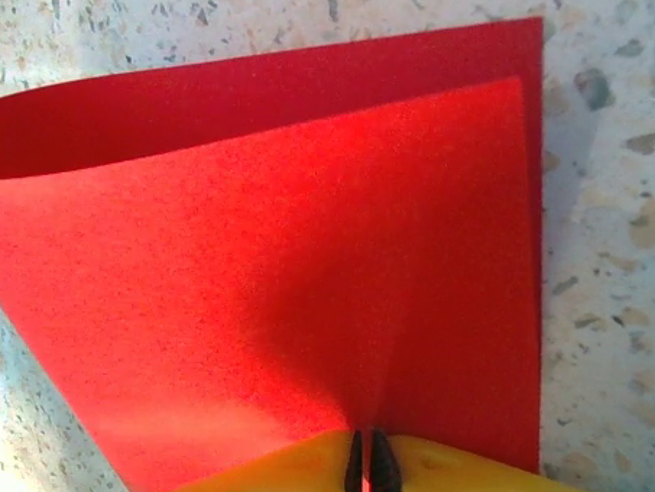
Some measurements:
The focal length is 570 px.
The paper at [262, 227] has a depth from the camera of 81 mm.
Along the camera's viewing axis, pixel [493, 284] is 71 mm out.
Relative to the camera, pixel [328, 463] sits at a depth of 76 mm.
Of pixel [247, 340] and pixel [460, 210], the more remote from the camera is pixel [247, 340].
Pixel [145, 13] has a depth from the camera of 98 mm.
Measured from the camera, pixel [321, 2] is 76 mm away.
